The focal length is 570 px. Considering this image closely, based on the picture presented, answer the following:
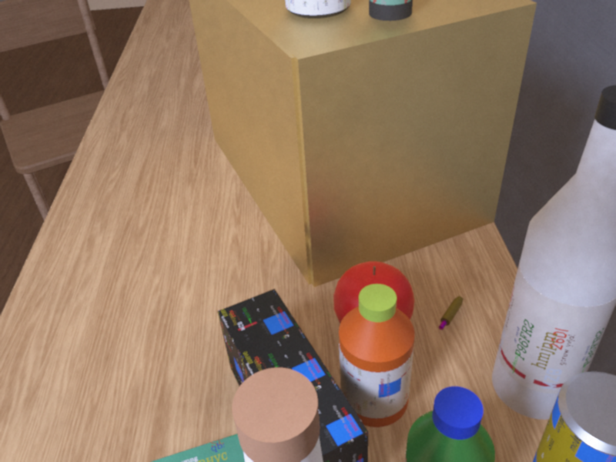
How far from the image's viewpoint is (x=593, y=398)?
0.394m

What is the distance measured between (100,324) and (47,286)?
10.5 cm

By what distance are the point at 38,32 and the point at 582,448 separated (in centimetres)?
215.1

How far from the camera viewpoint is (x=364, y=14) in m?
0.563

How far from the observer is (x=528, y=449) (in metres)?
0.496

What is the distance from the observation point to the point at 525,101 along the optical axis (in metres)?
1.423

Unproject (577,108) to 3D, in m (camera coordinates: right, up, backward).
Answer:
(0.554, 0.251, -1.173)

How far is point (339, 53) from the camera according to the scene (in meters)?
0.500

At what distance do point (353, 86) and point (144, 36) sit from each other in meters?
0.949

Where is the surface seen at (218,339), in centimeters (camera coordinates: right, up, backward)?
(-9.6, -11.6, -61.1)

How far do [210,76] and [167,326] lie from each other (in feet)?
1.236

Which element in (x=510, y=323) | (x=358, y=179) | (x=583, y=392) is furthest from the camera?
(x=358, y=179)

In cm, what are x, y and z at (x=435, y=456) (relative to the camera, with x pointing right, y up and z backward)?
(8.2, -14.5, -36.5)

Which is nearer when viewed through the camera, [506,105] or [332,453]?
[332,453]

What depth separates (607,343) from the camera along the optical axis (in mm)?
1135

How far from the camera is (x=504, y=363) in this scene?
0.511m

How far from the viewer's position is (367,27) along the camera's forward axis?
1.757 ft

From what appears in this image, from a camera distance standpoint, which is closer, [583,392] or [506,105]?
[583,392]

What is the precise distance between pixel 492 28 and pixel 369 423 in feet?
1.293

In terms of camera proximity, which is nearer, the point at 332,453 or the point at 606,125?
the point at 606,125

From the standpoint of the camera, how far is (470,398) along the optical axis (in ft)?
1.180

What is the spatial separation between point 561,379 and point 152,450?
14.29 inches

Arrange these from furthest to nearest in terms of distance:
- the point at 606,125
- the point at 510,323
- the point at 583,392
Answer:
1. the point at 510,323
2. the point at 583,392
3. the point at 606,125
